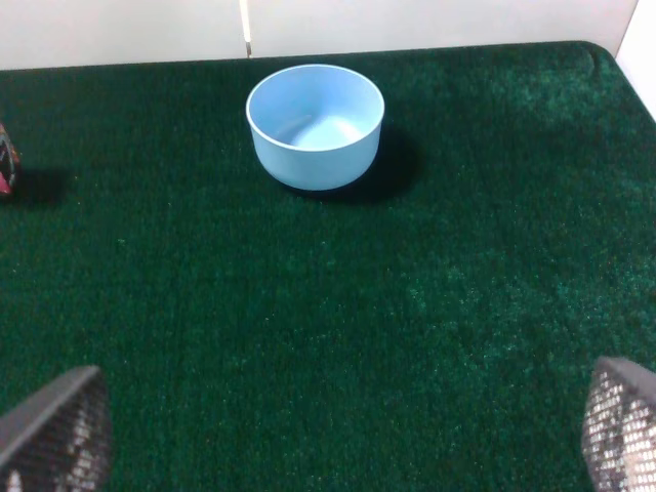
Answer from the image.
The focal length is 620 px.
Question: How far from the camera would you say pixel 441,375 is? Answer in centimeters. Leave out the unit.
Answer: 41.9

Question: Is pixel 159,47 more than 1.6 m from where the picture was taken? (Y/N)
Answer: N

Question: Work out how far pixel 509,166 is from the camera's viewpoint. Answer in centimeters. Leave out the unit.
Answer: 55.3

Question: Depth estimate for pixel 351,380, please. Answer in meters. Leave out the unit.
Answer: 0.416

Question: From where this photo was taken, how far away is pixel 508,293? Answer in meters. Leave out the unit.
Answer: 0.463

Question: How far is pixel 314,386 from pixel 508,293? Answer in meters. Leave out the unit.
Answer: 0.162

